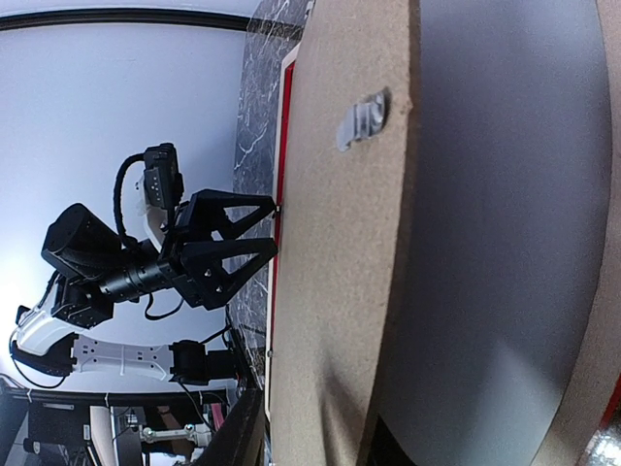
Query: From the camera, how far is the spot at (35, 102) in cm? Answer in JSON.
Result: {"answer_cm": 57.6}
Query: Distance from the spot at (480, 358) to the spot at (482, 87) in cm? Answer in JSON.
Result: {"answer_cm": 11.9}
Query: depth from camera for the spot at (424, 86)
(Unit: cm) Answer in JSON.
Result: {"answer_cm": 15.9}
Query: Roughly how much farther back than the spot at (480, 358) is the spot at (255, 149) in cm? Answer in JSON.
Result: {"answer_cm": 40.9}
